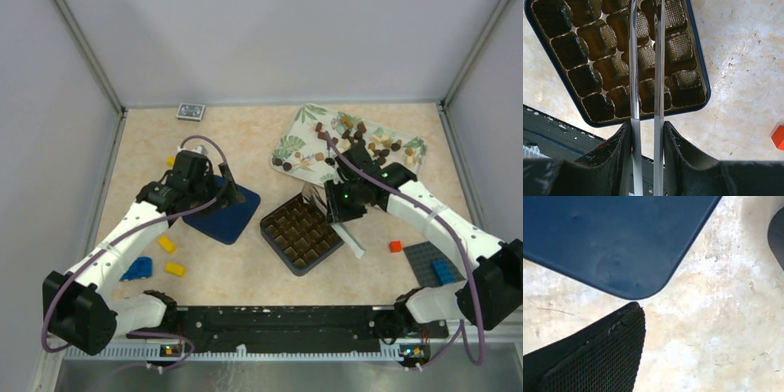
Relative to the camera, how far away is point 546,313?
28.4 centimetres

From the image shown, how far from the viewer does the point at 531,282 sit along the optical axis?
0.274 meters

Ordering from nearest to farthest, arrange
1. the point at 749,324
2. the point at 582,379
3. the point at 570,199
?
1. the point at 582,379
2. the point at 570,199
3. the point at 749,324

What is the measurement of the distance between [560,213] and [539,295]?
0.175 ft

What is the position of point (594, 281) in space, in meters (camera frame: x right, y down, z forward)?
(-0.032, -0.008, 0.272)

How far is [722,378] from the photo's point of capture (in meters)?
0.334

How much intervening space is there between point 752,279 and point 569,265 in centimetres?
12.3

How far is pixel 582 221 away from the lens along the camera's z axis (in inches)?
10.11

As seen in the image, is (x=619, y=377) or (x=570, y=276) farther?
(x=570, y=276)

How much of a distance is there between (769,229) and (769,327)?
0.261 ft

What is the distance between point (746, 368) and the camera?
1.102ft

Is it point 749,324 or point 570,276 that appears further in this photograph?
point 749,324

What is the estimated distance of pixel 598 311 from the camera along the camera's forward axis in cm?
29.1

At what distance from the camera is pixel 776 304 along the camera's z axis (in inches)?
12.60

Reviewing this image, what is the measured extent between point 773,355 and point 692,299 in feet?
0.292

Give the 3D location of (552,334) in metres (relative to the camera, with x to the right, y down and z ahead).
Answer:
(-0.058, 0.024, 0.290)

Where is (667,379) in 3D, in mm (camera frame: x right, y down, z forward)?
(12, 61, 323)

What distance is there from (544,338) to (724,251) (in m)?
0.123

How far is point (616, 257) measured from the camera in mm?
269

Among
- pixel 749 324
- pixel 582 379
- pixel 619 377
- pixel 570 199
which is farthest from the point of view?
pixel 749 324

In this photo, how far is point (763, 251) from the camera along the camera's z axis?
299mm

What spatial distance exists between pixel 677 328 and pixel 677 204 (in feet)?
0.295

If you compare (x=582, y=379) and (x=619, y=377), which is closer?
(x=582, y=379)
